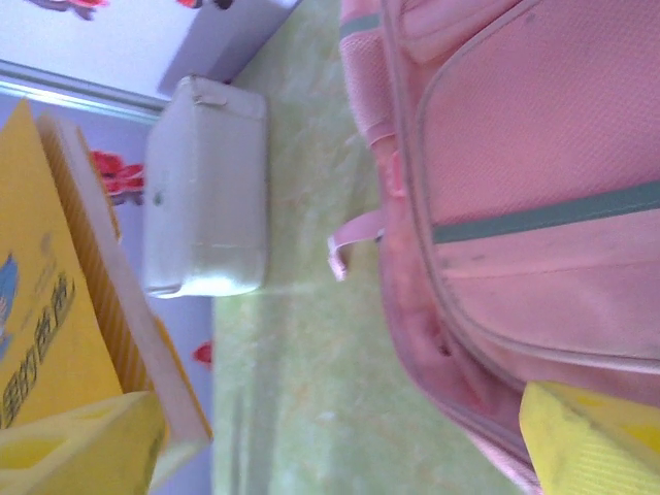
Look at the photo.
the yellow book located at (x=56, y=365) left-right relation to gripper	left
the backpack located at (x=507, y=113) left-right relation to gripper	right
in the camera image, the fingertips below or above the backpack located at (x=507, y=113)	below
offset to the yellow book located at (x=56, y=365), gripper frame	left by 10.2 cm; down by 2.7 cm; forward by 4.3 cm
